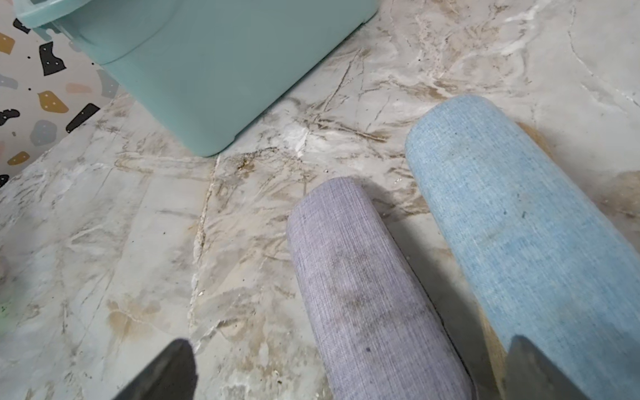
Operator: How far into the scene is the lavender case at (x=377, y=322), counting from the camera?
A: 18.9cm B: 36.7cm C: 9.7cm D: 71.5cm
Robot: A
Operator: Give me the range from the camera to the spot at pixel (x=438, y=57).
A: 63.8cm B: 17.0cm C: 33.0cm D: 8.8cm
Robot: C
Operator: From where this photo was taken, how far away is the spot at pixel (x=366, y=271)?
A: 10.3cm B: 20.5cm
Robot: B
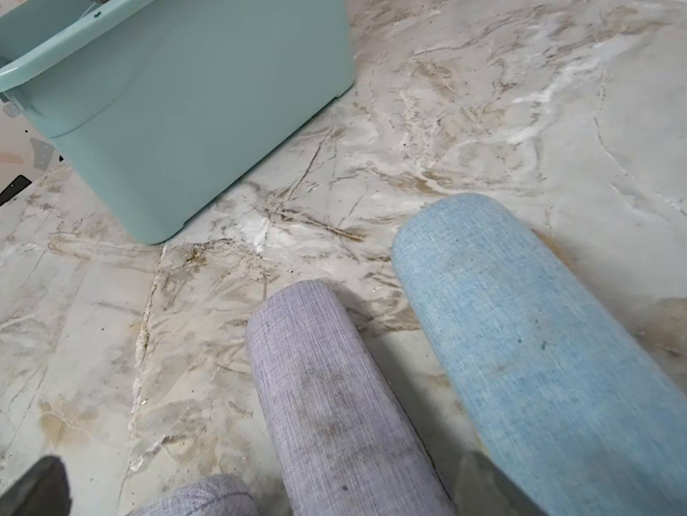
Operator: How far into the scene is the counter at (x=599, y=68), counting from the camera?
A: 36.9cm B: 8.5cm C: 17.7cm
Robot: A
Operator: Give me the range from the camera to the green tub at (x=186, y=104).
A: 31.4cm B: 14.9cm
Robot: A
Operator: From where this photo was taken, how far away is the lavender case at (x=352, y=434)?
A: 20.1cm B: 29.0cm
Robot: A
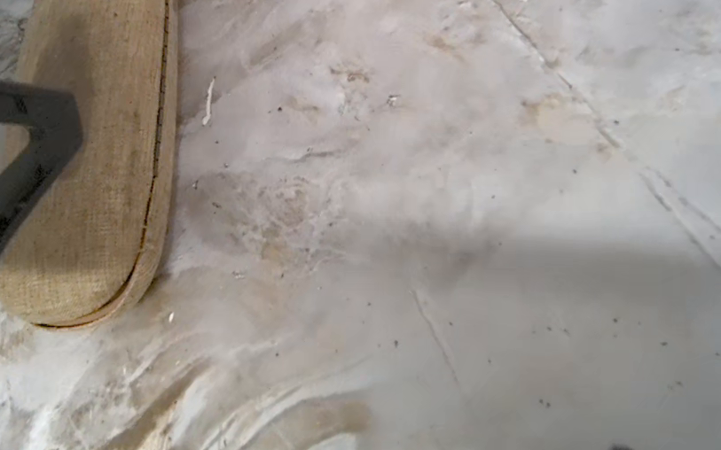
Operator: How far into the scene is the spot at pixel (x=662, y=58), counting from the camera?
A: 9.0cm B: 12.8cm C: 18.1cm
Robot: C
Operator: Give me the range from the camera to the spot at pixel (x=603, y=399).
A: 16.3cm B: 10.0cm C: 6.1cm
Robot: A
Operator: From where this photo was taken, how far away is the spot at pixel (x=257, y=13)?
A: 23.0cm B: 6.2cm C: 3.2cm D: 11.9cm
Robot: A
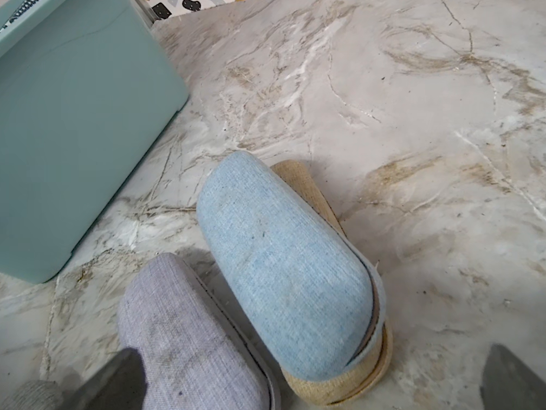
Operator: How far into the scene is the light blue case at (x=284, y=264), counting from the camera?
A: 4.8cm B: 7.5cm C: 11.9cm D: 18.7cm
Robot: D
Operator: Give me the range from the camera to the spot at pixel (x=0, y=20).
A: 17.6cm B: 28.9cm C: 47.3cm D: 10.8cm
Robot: C
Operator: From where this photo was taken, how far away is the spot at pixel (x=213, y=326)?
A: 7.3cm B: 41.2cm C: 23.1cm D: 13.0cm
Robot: C
